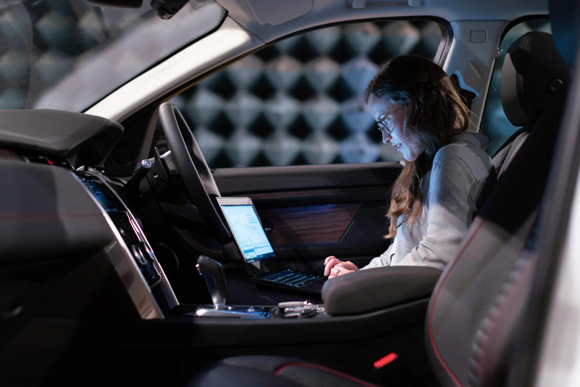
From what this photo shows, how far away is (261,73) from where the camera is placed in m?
2.34

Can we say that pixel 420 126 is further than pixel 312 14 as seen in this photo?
No

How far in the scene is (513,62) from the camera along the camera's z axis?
117 cm

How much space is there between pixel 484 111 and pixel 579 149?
1747mm

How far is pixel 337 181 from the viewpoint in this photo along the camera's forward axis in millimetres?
2023

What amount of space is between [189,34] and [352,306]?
1.32m

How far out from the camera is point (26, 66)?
4.51ft

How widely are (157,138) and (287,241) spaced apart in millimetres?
754

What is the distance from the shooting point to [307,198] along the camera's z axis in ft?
6.54

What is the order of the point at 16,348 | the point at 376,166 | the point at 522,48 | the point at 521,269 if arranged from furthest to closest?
the point at 376,166, the point at 522,48, the point at 16,348, the point at 521,269

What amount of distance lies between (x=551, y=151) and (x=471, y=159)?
1.66 ft

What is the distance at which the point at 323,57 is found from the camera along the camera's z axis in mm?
2373

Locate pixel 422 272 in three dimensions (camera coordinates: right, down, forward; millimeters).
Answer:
(282, 168, 912)

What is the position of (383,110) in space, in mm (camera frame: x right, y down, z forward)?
(284, -252, 1304)

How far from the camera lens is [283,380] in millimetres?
724

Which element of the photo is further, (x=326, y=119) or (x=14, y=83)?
(x=326, y=119)

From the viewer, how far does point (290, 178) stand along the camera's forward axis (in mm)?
2018

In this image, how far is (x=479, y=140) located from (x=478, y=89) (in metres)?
0.90

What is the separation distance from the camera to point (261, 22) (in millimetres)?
1760

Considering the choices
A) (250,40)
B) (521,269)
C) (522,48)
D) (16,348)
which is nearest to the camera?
(521,269)

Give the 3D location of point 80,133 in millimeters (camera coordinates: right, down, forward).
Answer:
(-514, -148, 1054)

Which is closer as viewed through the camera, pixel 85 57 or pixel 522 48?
pixel 522 48

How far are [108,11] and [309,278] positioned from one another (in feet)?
4.06
